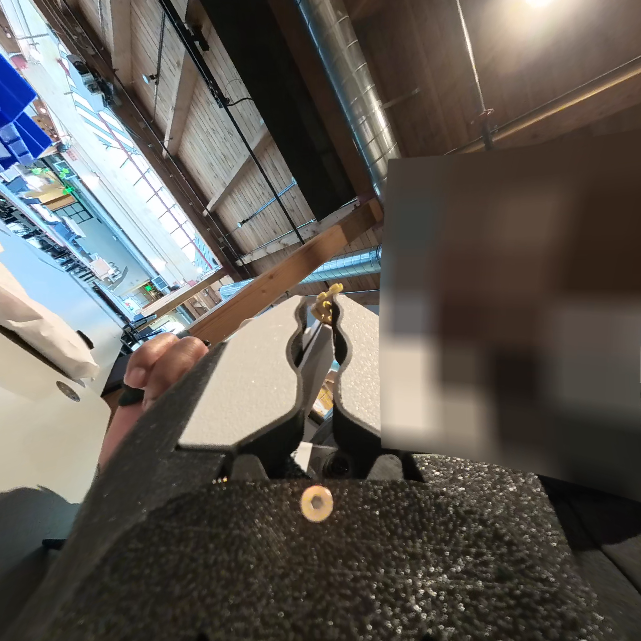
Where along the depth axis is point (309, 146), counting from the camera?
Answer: 6.9 feet
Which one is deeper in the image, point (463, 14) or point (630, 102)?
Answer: point (463, 14)
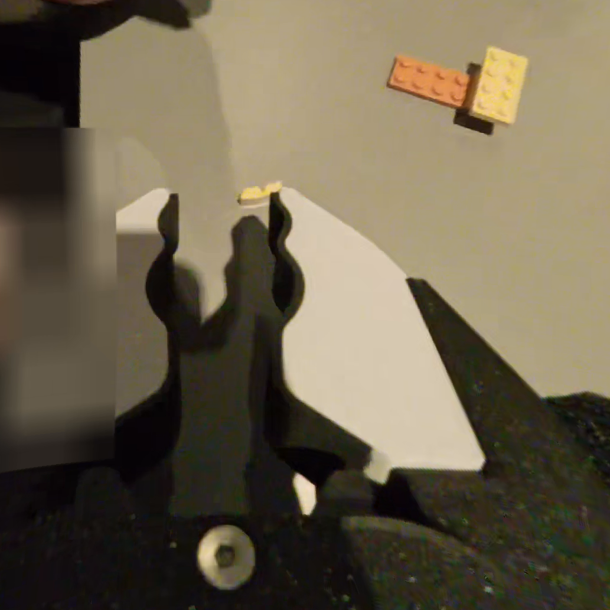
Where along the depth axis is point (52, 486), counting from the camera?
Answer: 0.2 feet
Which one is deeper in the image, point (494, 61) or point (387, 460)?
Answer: point (494, 61)
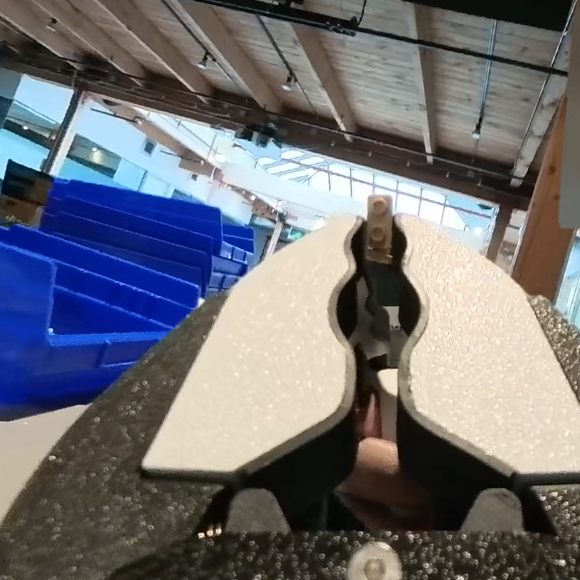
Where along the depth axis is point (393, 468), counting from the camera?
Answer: 0.6 feet
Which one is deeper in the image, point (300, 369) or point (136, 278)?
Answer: point (136, 278)
